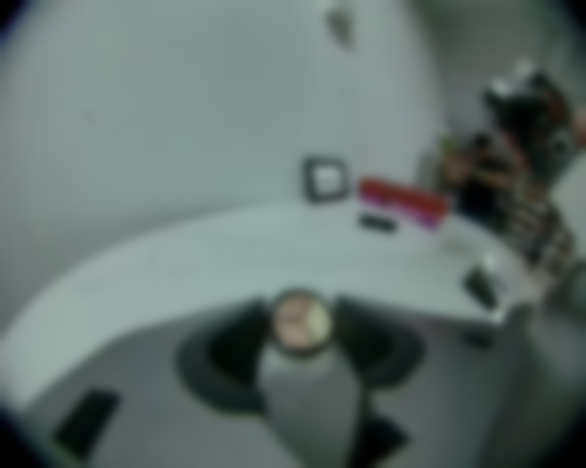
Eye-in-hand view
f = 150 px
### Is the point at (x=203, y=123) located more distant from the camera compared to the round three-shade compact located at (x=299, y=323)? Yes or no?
Yes

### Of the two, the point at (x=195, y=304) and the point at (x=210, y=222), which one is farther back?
point at (x=210, y=222)

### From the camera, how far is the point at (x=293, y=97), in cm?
27.0

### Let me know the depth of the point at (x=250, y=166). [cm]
30.0

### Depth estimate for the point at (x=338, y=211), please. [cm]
35.1

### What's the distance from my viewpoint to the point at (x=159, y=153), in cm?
19.5

